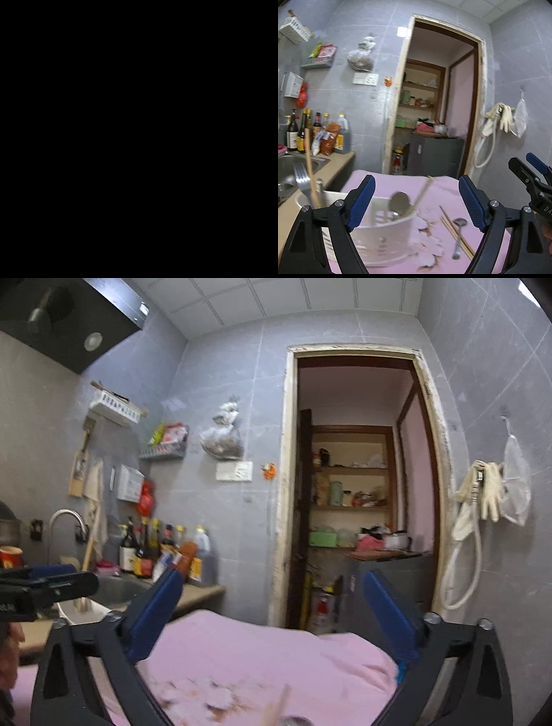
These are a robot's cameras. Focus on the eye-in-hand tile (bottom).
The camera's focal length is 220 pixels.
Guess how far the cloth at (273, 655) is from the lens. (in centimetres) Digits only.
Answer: 37.1
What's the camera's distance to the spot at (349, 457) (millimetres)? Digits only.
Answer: 2229
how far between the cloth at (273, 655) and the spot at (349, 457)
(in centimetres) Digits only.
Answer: 215.6
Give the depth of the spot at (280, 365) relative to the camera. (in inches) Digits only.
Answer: 40.1
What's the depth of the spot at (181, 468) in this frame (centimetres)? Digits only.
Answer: 105.9
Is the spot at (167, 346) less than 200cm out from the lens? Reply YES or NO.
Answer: YES
